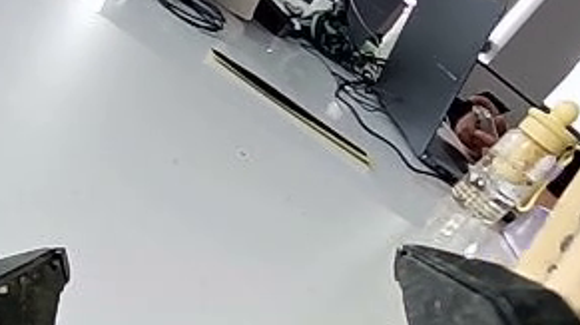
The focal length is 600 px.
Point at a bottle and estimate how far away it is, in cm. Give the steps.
Pixel: (507, 180)
Edges: (501, 138), (547, 185)
Size in the image = √((547 − 501)² + (185 − 138)²) = 66 px
True size ≈ 8.7 cm
Distance from the camera = focal length × true size ÷ size in the image = 600 × 8.7 ÷ 66 = 79.1 cm
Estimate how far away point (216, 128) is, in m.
0.459
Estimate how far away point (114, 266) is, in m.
0.246
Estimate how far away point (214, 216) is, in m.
0.338
